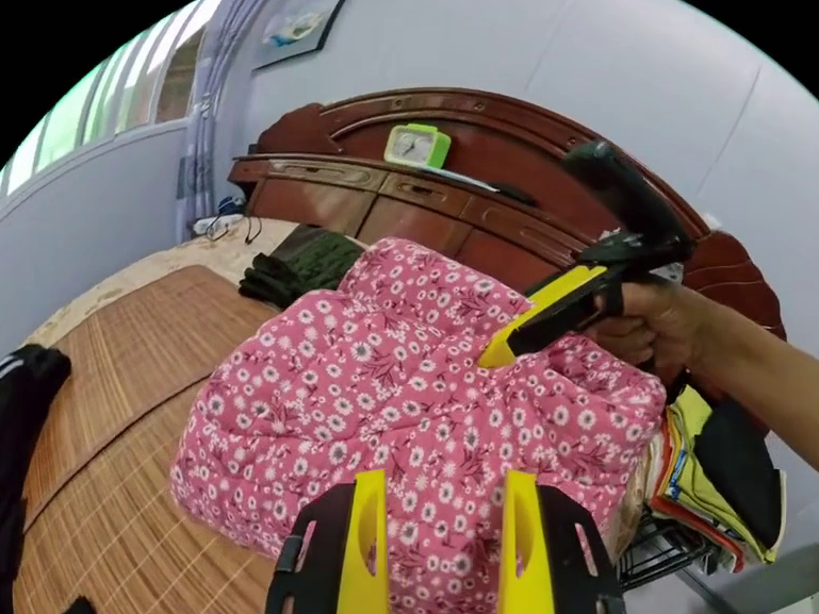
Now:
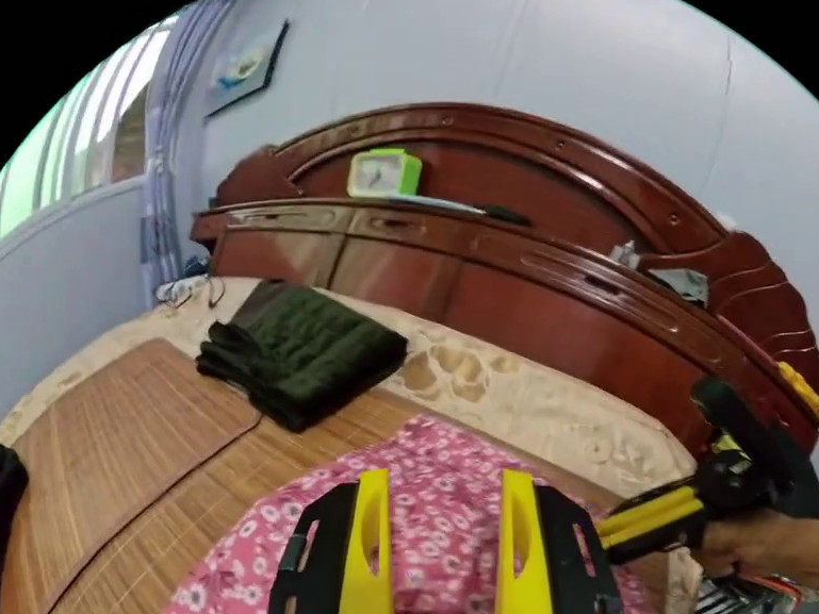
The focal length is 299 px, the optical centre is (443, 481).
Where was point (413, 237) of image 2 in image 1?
[434, 204]
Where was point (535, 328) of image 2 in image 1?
[525, 289]
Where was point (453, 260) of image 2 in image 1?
[465, 226]
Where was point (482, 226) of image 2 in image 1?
[495, 202]
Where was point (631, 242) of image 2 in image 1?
[618, 229]
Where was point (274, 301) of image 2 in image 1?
[310, 242]
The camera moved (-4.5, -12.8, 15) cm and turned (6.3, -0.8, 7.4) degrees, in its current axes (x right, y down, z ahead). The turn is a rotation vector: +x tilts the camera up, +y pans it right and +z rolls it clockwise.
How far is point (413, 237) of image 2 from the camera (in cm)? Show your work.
In image 1: (434, 204)
Lens distortion: too large to triangulate
Depth ≈ 64.7 cm
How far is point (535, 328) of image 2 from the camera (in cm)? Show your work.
In image 1: (525, 289)
Lens distortion: too large to triangulate
Depth ≈ 65.7 cm
